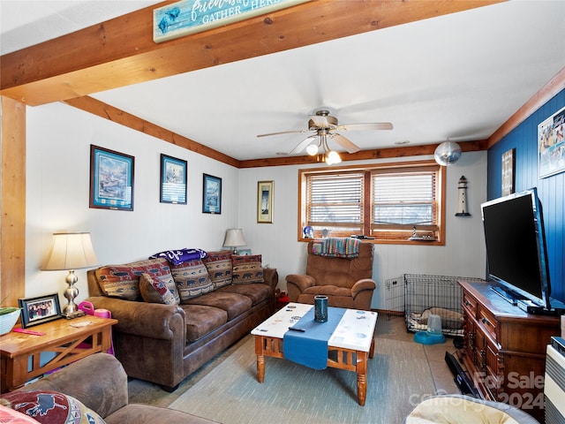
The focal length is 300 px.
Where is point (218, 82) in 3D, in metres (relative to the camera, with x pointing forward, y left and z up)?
(2.42, 0.51, 1.03)

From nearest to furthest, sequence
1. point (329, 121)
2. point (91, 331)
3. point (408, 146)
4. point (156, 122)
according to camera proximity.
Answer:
point (91, 331), point (329, 121), point (156, 122), point (408, 146)

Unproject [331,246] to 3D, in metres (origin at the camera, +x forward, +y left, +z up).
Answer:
(4.43, -0.72, -0.51)

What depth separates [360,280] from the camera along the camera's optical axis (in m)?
3.99

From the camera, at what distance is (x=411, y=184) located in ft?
15.0

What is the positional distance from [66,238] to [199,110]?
1.65 metres

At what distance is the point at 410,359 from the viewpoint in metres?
3.01

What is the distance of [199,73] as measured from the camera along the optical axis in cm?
228

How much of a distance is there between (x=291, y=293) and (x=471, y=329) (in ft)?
6.74

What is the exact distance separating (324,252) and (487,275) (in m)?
2.12

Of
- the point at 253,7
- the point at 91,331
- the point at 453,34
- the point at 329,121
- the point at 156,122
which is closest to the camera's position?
the point at 253,7

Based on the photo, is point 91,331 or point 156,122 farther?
point 156,122

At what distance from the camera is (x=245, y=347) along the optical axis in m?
3.30

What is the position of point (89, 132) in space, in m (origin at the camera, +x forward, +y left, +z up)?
(2.83, 1.80, 0.74)

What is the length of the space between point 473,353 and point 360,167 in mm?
2879

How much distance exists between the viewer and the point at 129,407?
1507 millimetres

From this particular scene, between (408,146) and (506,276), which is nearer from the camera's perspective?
(506,276)

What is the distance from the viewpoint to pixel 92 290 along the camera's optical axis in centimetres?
275

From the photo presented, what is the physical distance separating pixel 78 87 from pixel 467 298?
361 cm

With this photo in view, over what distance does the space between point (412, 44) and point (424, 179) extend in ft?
9.84

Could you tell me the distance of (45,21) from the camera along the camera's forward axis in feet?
5.55

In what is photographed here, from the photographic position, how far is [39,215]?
2.42 meters
